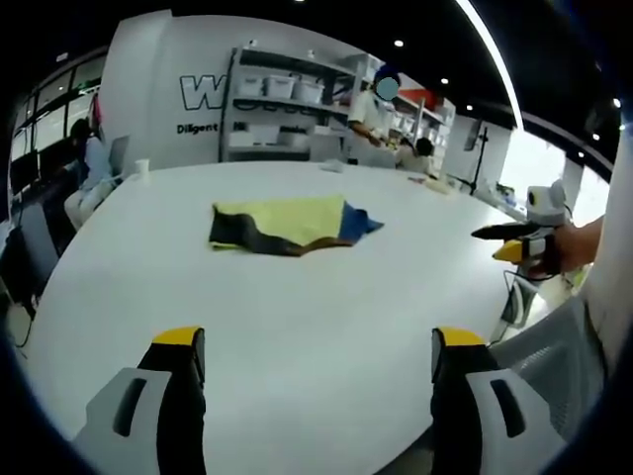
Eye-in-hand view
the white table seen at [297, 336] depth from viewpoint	0.22 m
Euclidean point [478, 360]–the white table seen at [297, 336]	0.20 m
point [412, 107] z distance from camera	2.99 m
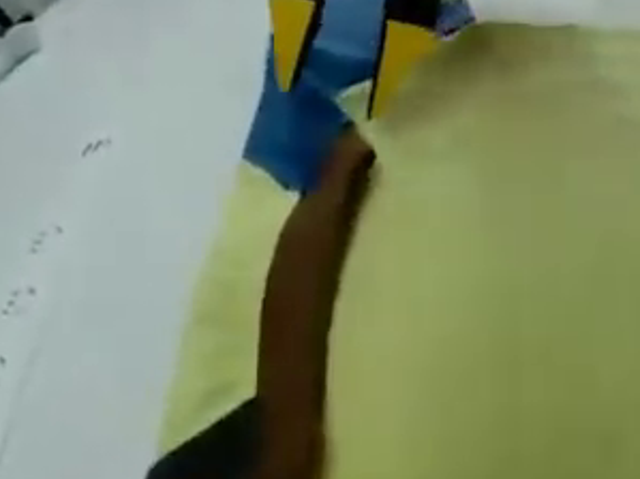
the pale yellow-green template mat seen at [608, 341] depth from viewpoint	0.12 m
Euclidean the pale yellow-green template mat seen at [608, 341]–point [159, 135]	0.25 m
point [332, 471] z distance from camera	0.12 m
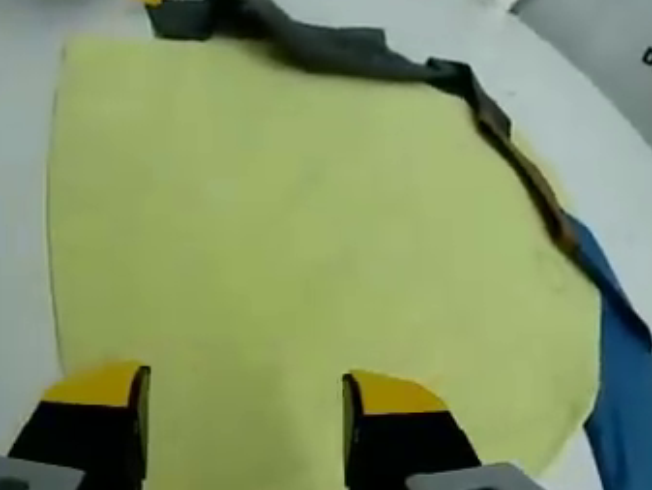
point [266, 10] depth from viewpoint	0.29 m
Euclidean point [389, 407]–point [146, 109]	0.21 m
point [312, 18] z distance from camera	0.38 m
